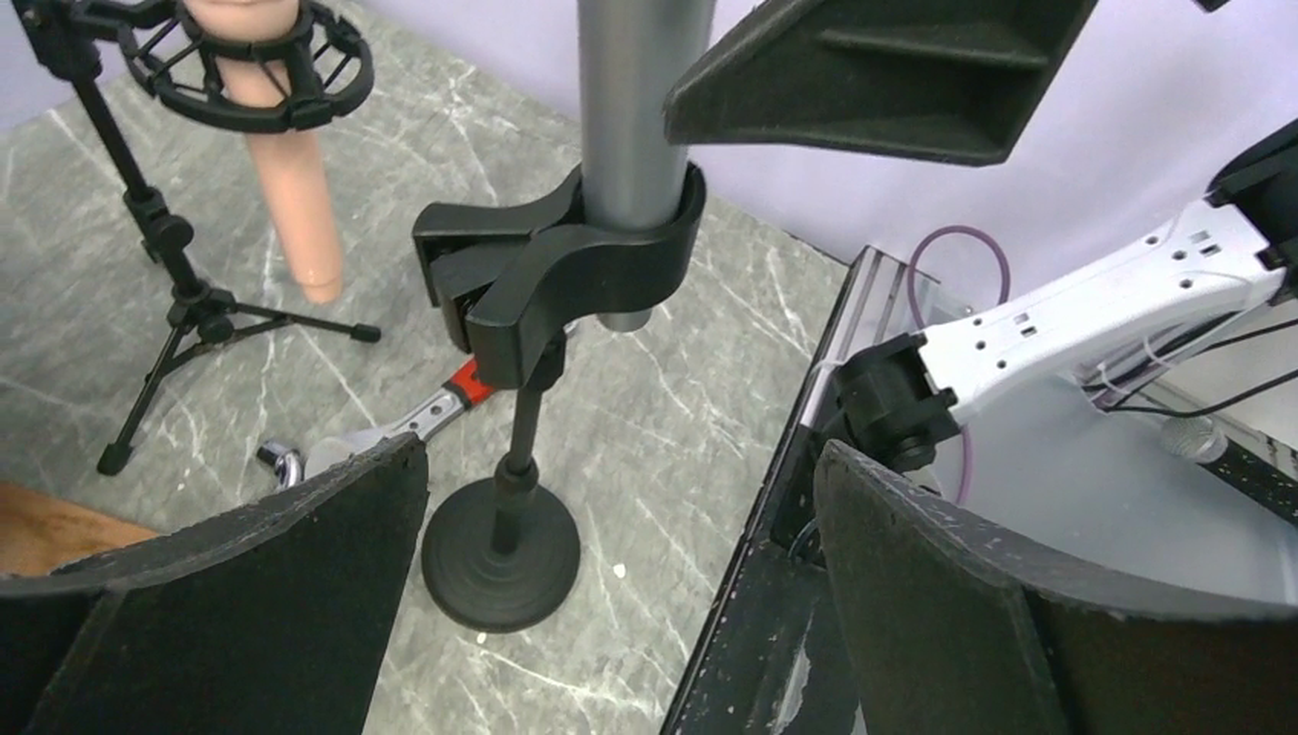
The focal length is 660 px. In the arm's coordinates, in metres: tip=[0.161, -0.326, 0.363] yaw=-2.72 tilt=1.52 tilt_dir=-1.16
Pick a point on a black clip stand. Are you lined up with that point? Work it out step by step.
Black clip stand: at (204, 305)
Spot straight below the gripper: (501, 708)
Gap right in the image ≈ -0.237 m
Gap up in the image ≈ 0.221 m
Image right, in the arm's axes = (cos(yaw), sin(yaw)) = (cos(-2.72), sin(-2.72)) = (-0.912, -0.409)
Image up, in the arm's axes = (-sin(yaw), cos(yaw)) = (0.409, -0.912)
Move = gap right · image right + gap up · image up = -0.237 · (-0.912, -0.409) + 0.221 · (0.409, -0.912) = (0.307, -0.105) m
New position = tip + move = (0.161, -0.326) + (0.307, -0.105) = (0.468, -0.431) m
Length of the move = √(0.307² + (-0.105)²) = 0.324 m
Lined up (within 0.02 m)? 0.324 ≥ 0.02, so no
